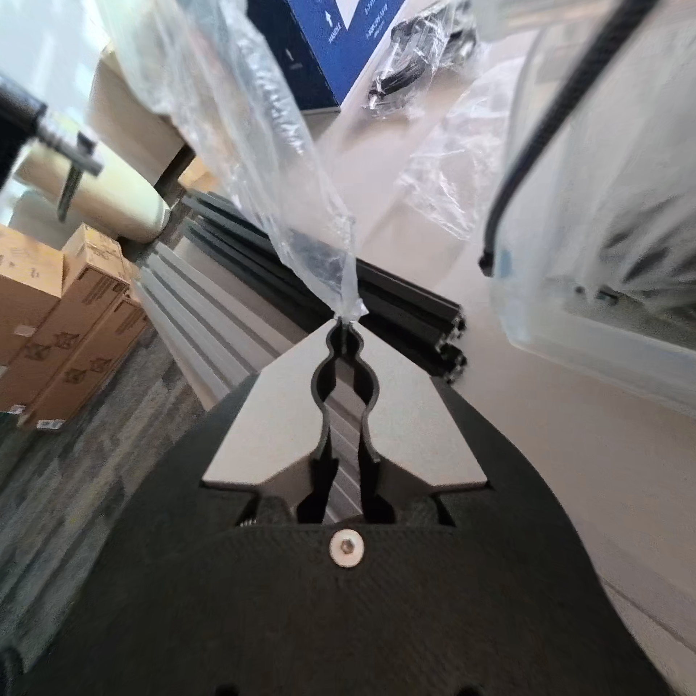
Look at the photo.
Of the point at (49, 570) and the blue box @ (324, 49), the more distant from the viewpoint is the point at (49, 570).
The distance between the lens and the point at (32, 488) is 2061 mm.
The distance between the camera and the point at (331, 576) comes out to 47 mm.
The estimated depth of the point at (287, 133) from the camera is 107 mm.
